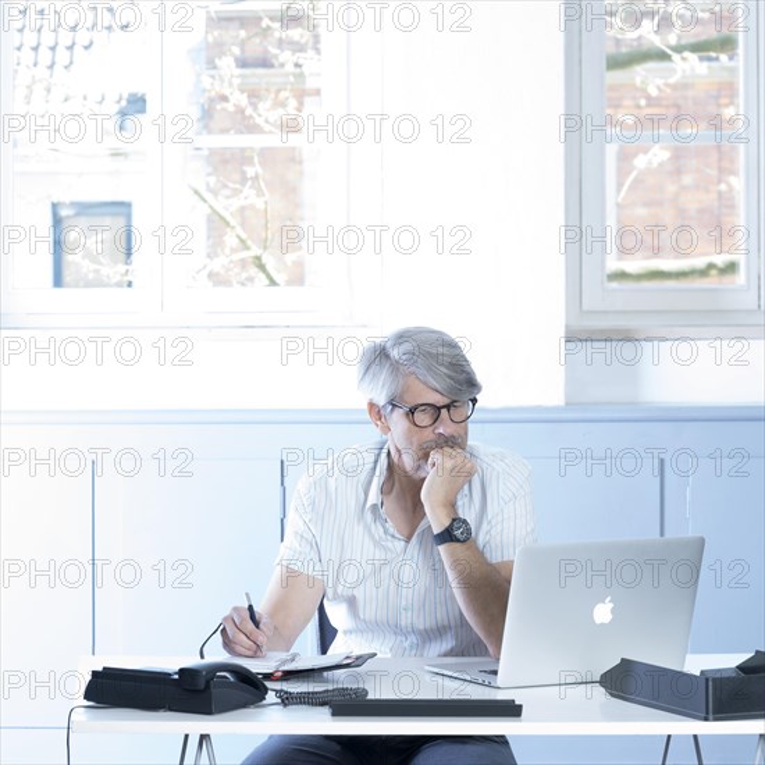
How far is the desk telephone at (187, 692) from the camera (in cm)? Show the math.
Opposite edges: (84, 688), (268, 688)
True size across the view ≈ 30.1 cm
Apparent size = 268 − 84 = 184 px
Focal length ≈ 2380 px
Depth = focal length × true size / apparent size = 2380 × 30.1 / 184 = 389.3 cm
